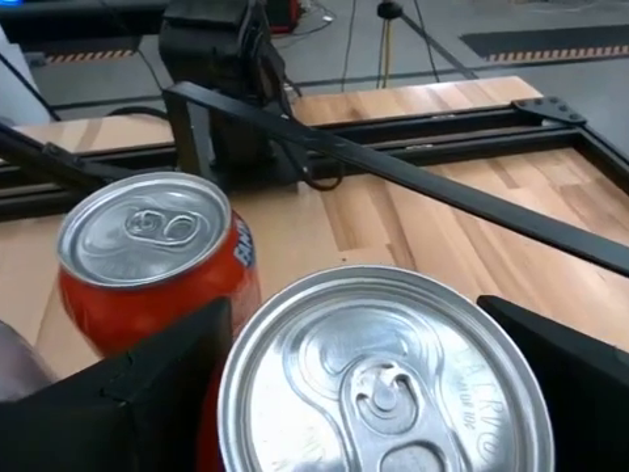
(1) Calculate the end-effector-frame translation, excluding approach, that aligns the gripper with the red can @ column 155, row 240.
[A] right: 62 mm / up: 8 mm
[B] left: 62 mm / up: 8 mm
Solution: [B]
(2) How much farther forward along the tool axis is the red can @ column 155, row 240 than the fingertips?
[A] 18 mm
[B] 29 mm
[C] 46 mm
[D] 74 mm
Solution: [B]
